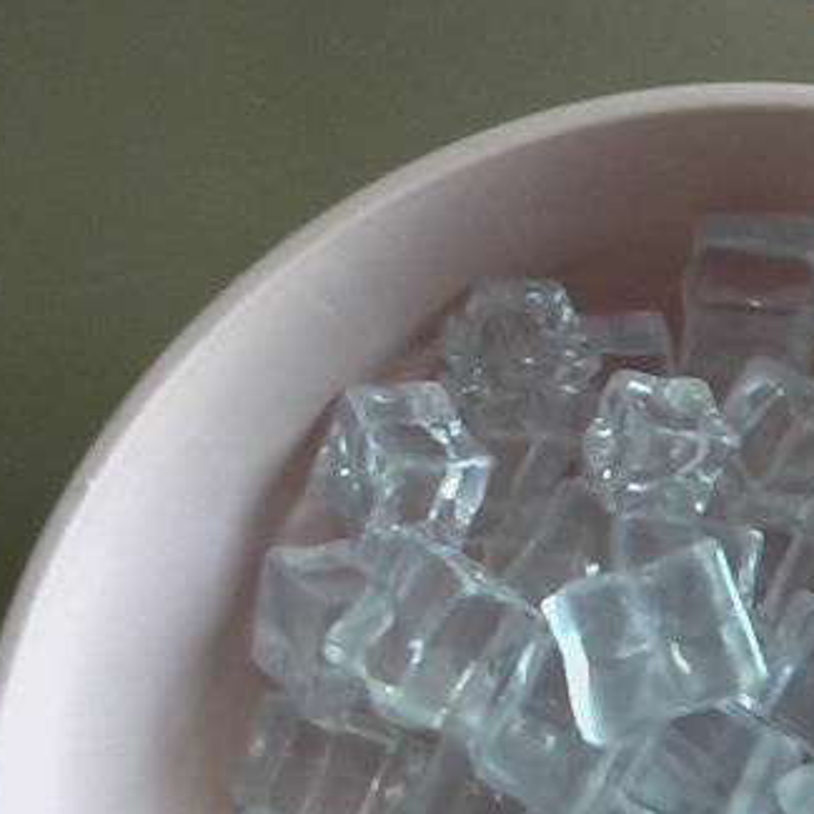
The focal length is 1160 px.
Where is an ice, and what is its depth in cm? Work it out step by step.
Location: (657, 639)
Opposite edges: (568, 671), (744, 613)
Apparent size = sqrt((744 - 568)^2 + (671 - 613)^2) = 185 px
Actual size: about 2.7 cm
Distance from the camera = focal length * actual size / apparent size = 1160 * 2.7 / 185 = 16.9 cm
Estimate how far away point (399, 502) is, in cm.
18.9
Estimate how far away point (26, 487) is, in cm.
24.4
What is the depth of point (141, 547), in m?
0.162
